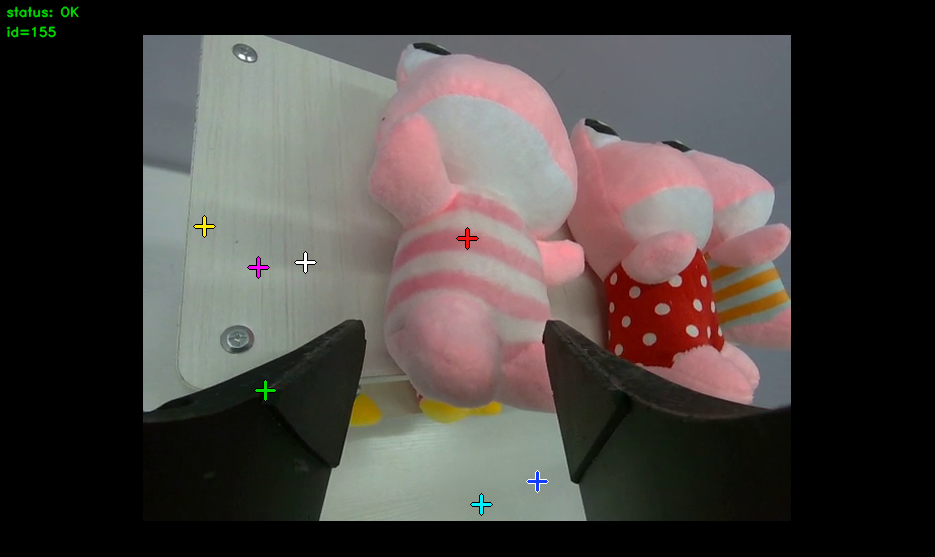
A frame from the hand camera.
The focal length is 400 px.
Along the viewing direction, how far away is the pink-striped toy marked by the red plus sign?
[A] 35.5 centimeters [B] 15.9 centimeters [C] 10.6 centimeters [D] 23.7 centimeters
B

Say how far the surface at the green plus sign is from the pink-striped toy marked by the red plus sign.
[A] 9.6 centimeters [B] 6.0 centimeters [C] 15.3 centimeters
A

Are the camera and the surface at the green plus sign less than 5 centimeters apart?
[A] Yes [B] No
B

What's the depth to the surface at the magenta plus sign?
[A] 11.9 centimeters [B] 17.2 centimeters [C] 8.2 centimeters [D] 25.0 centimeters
B

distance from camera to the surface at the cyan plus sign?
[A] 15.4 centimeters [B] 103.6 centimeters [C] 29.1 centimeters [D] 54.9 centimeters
D

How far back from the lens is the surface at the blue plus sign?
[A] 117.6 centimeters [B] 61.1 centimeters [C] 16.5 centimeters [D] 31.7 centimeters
B

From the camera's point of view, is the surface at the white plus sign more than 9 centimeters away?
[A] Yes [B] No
A

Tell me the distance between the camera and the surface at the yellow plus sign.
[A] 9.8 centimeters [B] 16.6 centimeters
B

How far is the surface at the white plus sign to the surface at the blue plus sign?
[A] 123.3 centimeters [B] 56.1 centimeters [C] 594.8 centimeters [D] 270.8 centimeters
B

